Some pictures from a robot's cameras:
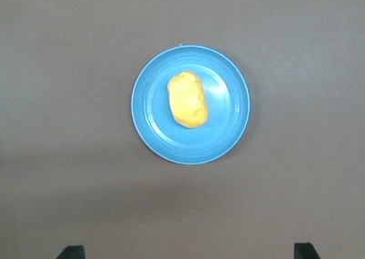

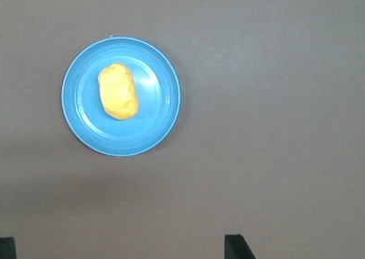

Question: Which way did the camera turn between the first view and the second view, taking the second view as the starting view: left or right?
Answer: Left

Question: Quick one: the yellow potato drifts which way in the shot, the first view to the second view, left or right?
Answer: Left

